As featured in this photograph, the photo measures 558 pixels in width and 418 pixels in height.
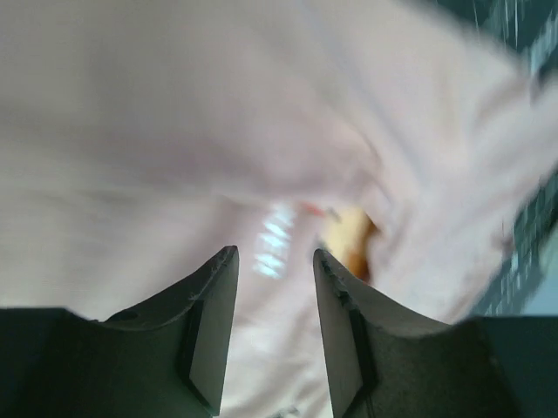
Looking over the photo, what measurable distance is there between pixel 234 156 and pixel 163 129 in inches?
1.44

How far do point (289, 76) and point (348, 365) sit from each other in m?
0.14

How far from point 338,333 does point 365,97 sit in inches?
5.78

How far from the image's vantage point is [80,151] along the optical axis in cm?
13.4

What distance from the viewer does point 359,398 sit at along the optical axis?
68mm

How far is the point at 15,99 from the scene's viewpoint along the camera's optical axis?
11.7 cm

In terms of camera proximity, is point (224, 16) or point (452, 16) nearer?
point (224, 16)

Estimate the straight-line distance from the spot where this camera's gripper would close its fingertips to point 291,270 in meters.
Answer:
0.08

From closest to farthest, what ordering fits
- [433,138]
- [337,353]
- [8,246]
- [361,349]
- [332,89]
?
[361,349] → [337,353] → [8,246] → [332,89] → [433,138]

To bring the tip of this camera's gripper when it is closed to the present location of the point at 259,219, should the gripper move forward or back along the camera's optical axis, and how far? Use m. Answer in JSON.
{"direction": "forward", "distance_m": 0.047}

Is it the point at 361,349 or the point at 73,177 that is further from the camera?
the point at 73,177

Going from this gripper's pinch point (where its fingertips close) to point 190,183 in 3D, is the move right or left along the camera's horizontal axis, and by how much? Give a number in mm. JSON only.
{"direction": "left", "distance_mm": 41}

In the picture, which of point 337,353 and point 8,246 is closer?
point 337,353

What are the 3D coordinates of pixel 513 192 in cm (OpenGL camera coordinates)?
(23.8, 2.1, -34.2)

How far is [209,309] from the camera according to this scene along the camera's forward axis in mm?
87

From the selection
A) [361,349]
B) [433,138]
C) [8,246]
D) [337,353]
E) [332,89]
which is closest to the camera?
[361,349]

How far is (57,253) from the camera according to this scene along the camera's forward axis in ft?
0.48

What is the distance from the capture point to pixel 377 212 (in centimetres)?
24.6

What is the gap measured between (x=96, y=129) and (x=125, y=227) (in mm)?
47

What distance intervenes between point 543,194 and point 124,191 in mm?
445

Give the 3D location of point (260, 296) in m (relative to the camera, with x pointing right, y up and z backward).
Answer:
(-0.013, -0.055, -0.222)

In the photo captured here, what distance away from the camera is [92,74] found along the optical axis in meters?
0.12

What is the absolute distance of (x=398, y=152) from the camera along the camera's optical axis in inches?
8.87

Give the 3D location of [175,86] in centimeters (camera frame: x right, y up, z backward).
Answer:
(-4.4, 5.2, -14.1)

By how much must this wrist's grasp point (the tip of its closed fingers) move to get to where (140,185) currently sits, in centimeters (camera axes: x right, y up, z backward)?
(-6.0, 3.1, -0.2)

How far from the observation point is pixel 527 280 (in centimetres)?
50.8

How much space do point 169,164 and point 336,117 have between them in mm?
94
